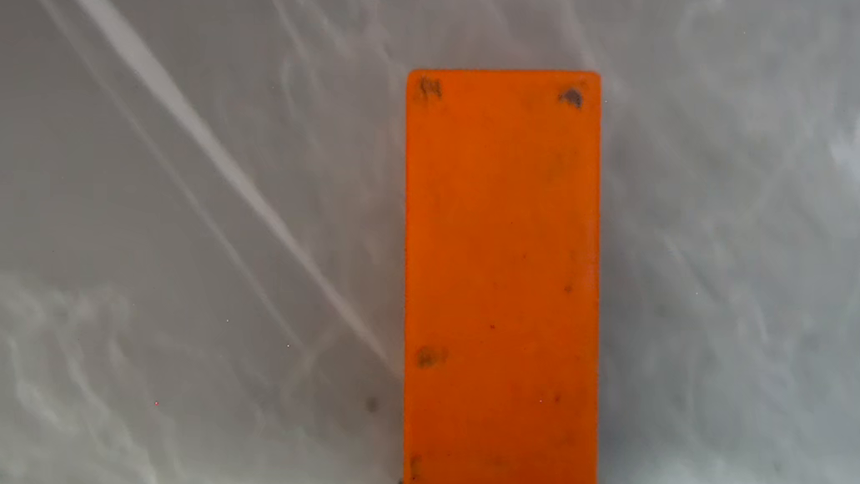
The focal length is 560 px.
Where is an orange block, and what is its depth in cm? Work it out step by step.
Location: (500, 249)
Endpoints: (405, 386), (597, 388)
Apparent size = sqrt((597 - 405)**2 + (388 - 386)**2) = 192 px
Physical size ~ 2.8 cm
Distance from the camera = focal length * physical size / apparent size = 560 * 2.8 / 192 = 8.2 cm
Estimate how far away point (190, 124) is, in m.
0.101
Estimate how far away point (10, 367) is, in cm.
10.9
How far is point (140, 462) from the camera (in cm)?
10.9
